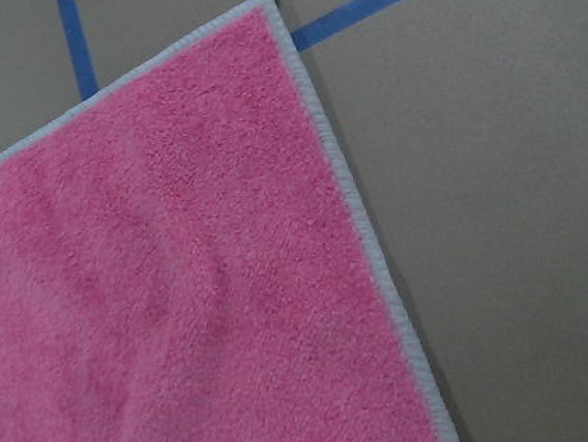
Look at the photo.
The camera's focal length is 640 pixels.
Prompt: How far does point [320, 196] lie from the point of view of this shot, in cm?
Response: 25.0

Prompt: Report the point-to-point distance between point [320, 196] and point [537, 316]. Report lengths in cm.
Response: 8.7

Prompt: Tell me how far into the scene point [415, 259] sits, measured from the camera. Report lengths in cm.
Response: 23.5

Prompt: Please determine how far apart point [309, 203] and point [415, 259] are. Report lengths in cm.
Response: 4.6

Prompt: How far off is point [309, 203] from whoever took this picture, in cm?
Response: 25.1

